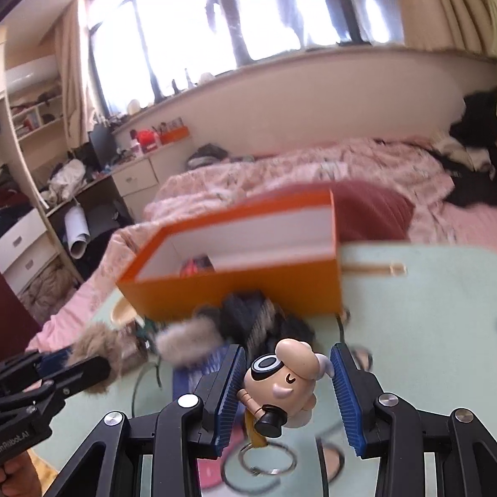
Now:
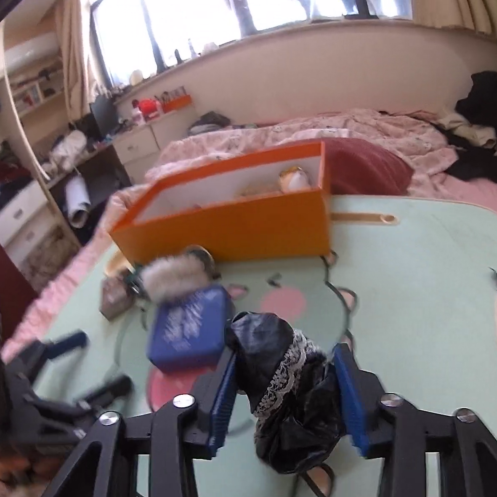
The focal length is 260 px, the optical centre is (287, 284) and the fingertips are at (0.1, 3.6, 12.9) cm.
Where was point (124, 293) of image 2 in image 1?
[135, 348]
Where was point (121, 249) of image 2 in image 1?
[129, 301]
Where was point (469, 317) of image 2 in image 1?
[476, 368]
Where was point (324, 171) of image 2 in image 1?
[333, 229]
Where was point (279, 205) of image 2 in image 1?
[292, 269]
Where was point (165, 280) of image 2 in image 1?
[180, 345]
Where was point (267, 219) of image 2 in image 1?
[280, 282]
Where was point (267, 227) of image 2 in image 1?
[280, 289]
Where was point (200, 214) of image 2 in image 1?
[211, 276]
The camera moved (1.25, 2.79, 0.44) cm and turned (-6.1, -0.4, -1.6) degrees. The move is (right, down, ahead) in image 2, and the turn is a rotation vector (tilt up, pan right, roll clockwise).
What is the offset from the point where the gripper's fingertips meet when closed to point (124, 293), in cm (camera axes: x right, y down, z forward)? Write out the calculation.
Same point in image 1: (135, 348)
Lens distortion: too large to triangulate
Depth ~ 22.9 cm
Right of the camera ~ -16.7 cm
Down from the camera ~ 1.0 cm
From the fingertips = (right, down, depth) - fingertips = (-16.7, 1.0, 22.9) - (0.1, 3.6, 12.9) = (-16.8, -2.6, 10.0) cm
Between the fingers? no
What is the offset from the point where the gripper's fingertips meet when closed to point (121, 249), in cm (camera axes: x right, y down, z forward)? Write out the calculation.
Same point in image 1: (129, 301)
Lens distortion: too large to triangulate
Depth ~ 25.7 cm
Right of the camera ~ -19.4 cm
Down from the camera ~ -4.0 cm
From the fingertips = (right, down, depth) - fingertips = (-19.4, -4.0, 25.7) - (0.1, 3.6, 12.9) = (-19.5, -7.6, 12.8) cm
Between the fingers? no
